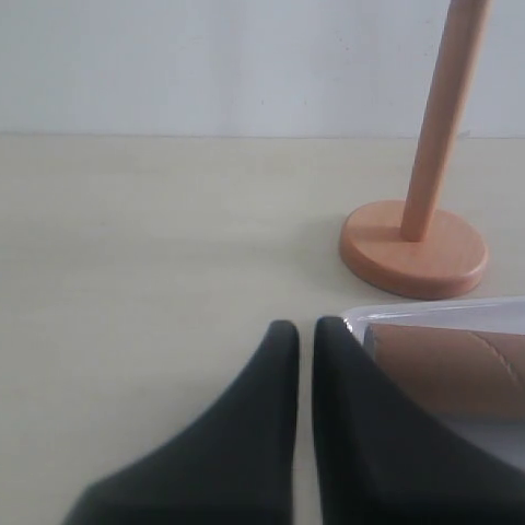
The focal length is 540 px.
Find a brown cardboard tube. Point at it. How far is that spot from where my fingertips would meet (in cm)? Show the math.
Where the fingertips would meet: at (313, 381), depth ≈ 12.0 cm
Brown cardboard tube: at (457, 372), depth ≈ 30.5 cm
Ahead = object depth − fingertip depth = 30.5 − 12.0 = 18.5 cm
Right of the fingertips ≈ 8.4 cm
Down from the fingertips ≈ 4.4 cm
Straight-line distance = √(ahead² + right² + down²) = √(18.5² + 8.4² + 4.4²) = 20.8 cm
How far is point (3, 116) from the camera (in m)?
0.639
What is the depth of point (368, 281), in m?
0.450
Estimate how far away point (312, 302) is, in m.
0.426
